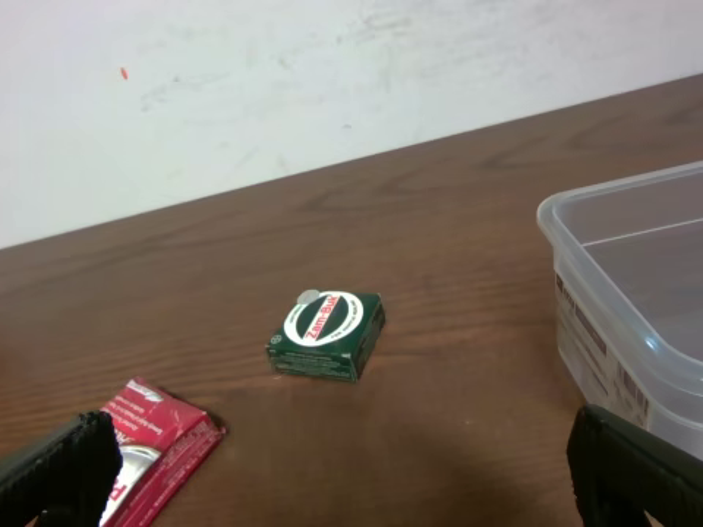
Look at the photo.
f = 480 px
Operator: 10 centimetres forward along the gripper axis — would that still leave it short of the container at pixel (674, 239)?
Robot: Yes.
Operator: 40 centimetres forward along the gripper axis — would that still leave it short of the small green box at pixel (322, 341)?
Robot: No.
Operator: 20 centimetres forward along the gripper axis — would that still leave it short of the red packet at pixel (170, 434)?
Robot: No.
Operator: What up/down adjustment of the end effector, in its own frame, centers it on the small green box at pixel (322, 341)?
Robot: Down 4.3 inches.
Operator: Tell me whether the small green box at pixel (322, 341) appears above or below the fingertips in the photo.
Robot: Above.
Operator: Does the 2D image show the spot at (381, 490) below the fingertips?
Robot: Yes.
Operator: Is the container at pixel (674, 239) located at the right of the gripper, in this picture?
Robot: Yes.
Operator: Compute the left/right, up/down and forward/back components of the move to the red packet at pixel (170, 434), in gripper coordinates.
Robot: Left 3.6 inches, then down 5.2 inches, then forward 5.0 inches.
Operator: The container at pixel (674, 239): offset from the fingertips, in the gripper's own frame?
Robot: Right 8.0 inches, then down 1.5 inches, then forward 7.4 inches.
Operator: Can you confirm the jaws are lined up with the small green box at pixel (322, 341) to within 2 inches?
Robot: No.
